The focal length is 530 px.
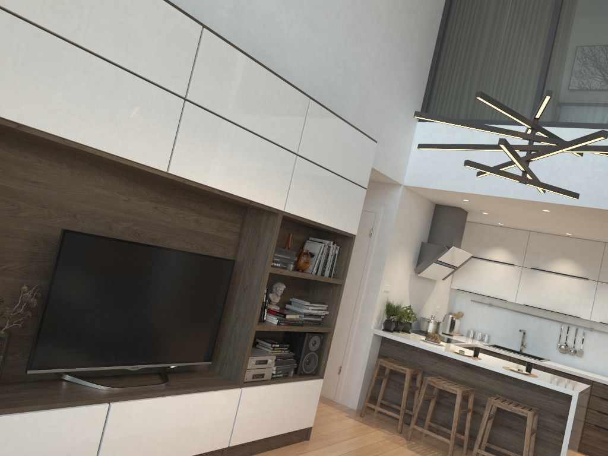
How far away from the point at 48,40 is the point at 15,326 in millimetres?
1336

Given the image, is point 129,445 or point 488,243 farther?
point 488,243

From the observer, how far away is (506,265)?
22.5ft

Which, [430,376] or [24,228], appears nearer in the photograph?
[24,228]

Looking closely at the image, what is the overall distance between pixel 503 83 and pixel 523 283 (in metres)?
2.73

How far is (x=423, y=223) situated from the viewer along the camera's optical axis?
6160mm

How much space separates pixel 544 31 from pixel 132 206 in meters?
4.30

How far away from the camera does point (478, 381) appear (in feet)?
16.5

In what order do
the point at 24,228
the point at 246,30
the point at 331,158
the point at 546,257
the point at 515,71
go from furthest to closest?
the point at 546,257 > the point at 515,71 > the point at 331,158 > the point at 246,30 > the point at 24,228

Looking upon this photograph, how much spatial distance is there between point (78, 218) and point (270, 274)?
1.65m

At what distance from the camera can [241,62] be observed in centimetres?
297

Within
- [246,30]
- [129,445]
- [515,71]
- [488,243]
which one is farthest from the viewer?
[488,243]

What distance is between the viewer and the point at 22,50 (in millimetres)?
2033

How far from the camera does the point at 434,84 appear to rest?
5.63 metres

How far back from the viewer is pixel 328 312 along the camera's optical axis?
4.29 meters

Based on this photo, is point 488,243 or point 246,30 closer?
point 246,30

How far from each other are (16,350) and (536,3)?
5300 mm

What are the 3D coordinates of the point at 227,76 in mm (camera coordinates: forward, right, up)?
(2903, -421, 833)

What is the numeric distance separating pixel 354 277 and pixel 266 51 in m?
2.86

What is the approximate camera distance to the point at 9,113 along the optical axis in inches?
79.9

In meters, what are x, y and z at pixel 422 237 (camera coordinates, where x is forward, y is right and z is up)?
(6.21, 1.40, -0.12)

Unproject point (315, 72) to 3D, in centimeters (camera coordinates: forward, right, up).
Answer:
(408, 9, 120)

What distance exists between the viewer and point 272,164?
3.32 metres
